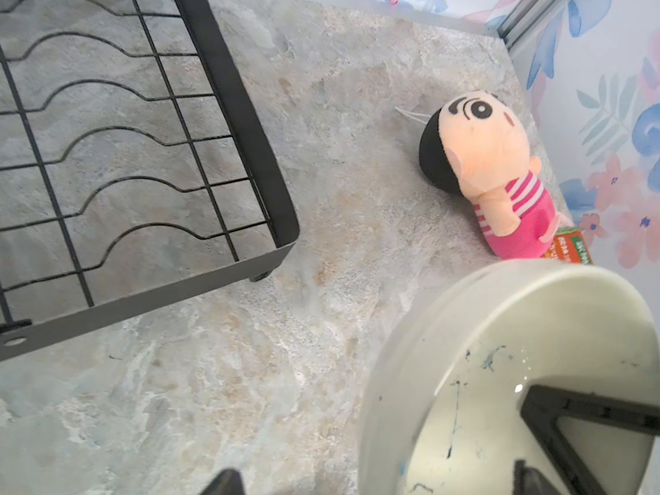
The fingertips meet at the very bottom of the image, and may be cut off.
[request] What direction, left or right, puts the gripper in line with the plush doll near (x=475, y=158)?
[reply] right
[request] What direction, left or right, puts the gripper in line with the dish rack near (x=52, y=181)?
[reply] left
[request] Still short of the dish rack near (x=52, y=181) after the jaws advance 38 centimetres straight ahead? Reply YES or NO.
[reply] NO
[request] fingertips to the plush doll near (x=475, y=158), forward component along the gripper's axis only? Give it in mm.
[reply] 307 millimetres
